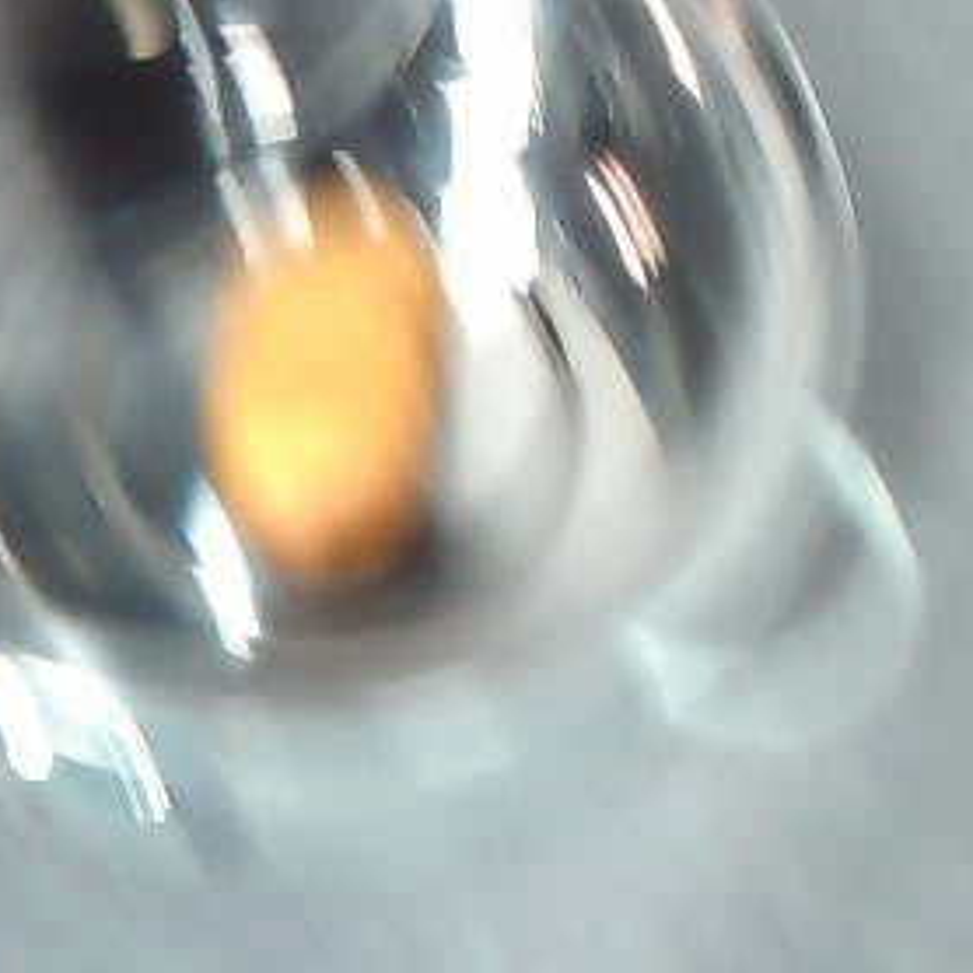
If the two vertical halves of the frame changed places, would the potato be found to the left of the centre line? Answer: No.
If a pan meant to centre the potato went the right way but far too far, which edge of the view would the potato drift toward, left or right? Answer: Right.
